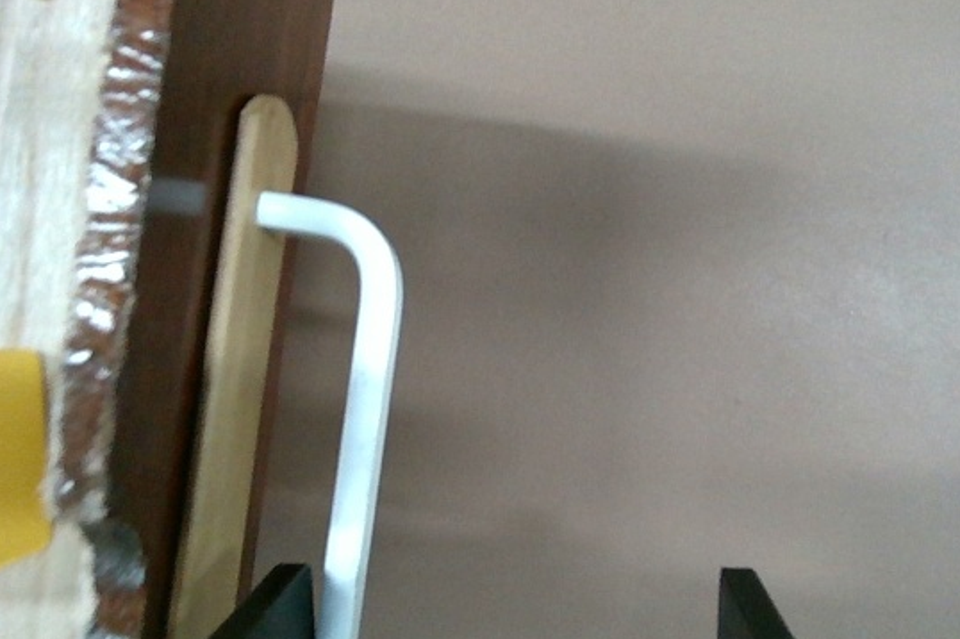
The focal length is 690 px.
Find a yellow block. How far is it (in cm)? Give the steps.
Location: (15, 527)
Edge pixels: (16, 350), (16, 559)
Span in pixels = 559 - 350 = 209 px
True span ≈ 5.1 cm
Depth = focal length · true span / span in pixels = 690 · 5.1 / 209 = 16.8 cm
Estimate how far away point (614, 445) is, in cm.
29.2
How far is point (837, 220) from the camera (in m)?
0.295
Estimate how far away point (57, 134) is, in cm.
17.7
